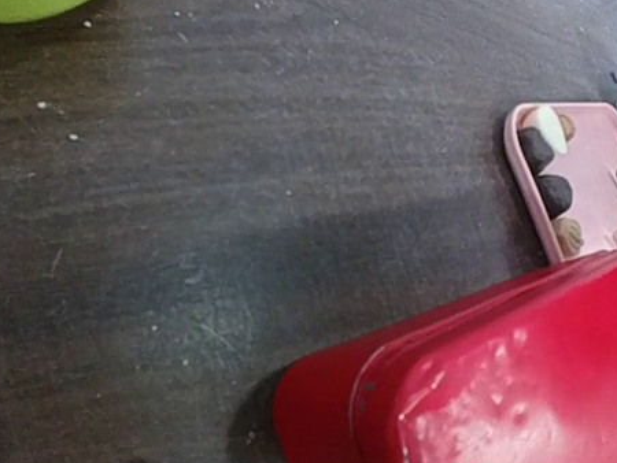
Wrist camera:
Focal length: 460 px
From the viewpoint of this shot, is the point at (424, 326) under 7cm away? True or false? False
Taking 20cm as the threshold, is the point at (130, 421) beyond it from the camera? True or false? False
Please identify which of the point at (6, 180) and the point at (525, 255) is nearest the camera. the point at (6, 180)
